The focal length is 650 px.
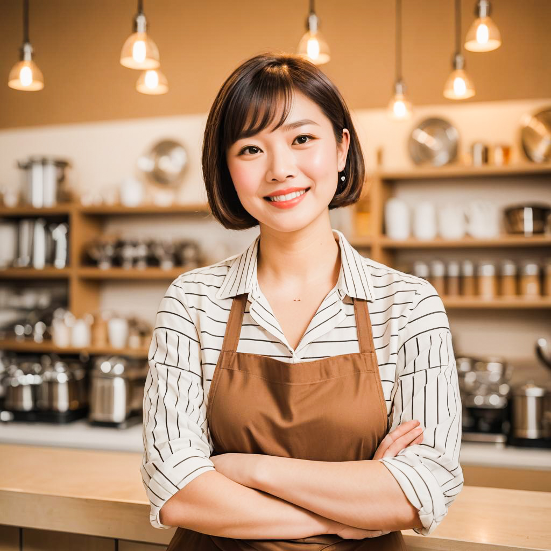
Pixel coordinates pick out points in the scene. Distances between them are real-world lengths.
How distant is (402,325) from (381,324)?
5 cm

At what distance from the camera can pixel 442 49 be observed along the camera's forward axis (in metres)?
4.24

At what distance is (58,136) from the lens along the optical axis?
4875 mm

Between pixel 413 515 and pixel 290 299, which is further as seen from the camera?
pixel 290 299

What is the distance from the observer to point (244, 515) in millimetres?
1166

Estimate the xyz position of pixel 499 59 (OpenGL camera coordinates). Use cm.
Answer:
(143, 138, -414)

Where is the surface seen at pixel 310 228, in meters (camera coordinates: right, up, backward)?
(0.07, 0.10, -1.35)

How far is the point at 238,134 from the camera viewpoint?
4.15 feet

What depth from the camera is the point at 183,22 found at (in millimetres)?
4691

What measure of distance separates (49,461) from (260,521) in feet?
3.59

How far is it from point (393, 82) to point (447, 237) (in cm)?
115

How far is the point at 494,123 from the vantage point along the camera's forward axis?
410 cm

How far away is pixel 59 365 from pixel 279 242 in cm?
276

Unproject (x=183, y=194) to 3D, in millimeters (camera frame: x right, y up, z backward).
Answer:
(-649, 573, -4590)

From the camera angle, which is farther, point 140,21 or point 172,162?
point 172,162

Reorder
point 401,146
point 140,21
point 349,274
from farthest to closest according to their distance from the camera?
point 401,146, point 140,21, point 349,274

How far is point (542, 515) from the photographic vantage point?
5.09ft

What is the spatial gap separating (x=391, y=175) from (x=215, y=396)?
2928 mm

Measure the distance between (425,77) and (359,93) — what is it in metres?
0.44

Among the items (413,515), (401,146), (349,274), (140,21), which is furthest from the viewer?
(401,146)

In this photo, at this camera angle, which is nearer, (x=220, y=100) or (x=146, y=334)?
(x=220, y=100)

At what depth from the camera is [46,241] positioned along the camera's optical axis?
177 inches

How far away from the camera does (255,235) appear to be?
14.5 ft
